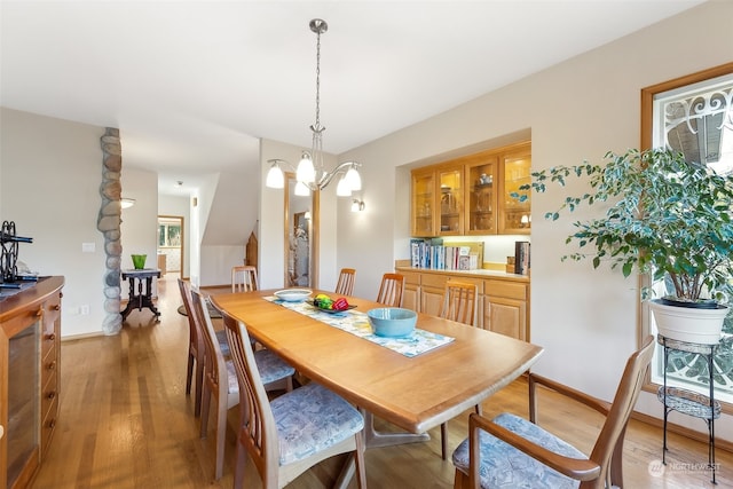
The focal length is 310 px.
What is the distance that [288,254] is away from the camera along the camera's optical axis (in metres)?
4.42

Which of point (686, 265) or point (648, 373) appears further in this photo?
point (648, 373)

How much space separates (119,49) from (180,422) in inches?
107

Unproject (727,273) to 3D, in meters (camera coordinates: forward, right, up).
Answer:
(1.70, 2.00, -0.16)

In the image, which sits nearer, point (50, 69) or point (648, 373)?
point (648, 373)

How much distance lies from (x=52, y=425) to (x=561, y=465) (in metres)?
2.70

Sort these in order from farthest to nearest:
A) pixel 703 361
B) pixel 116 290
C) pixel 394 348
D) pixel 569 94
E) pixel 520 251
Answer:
pixel 116 290
pixel 520 251
pixel 569 94
pixel 703 361
pixel 394 348

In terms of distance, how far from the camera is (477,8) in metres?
1.89

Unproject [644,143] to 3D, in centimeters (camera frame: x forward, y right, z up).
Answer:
(206, 186, 67)

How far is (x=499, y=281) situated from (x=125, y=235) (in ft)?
21.6

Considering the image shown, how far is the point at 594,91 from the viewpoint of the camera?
2299mm

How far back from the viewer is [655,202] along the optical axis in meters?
1.66

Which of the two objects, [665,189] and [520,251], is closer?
[665,189]

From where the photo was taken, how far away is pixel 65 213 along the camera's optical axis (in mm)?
3695

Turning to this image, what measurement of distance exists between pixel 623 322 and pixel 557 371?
0.64m

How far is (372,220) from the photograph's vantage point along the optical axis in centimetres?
424

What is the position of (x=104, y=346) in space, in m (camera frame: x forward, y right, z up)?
(3.54, -3.01, -1.17)

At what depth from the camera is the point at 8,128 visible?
3.37 m

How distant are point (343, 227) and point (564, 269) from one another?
10.0 feet

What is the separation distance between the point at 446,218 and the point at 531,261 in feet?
4.07

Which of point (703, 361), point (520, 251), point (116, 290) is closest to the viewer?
point (703, 361)

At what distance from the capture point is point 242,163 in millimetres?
5461

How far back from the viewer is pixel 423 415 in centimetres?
87
